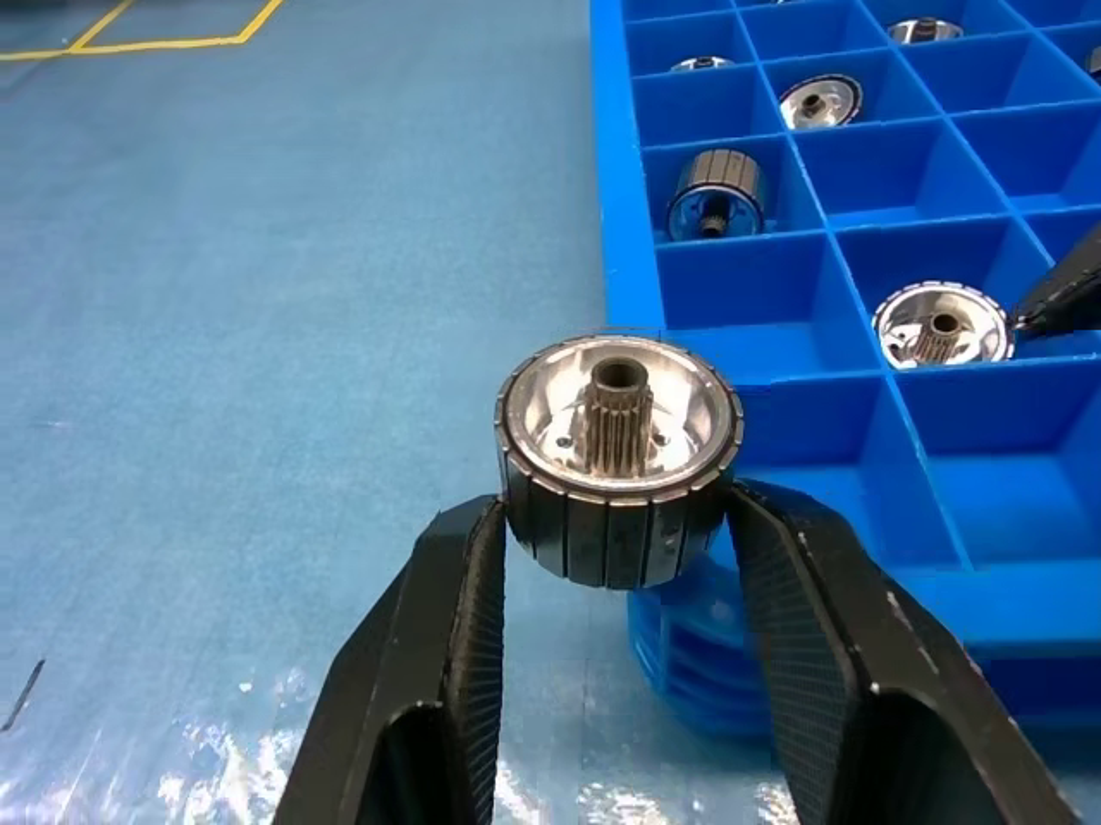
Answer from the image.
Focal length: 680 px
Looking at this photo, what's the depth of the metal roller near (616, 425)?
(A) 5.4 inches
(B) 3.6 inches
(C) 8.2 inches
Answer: (B) 3.6 inches
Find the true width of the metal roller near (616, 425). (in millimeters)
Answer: 31 millimeters
